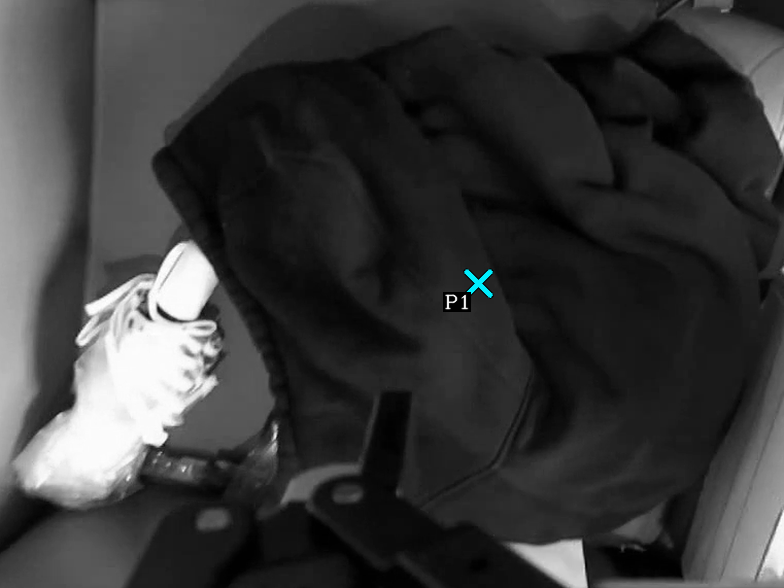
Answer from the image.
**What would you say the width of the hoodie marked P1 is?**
15.6 inches.

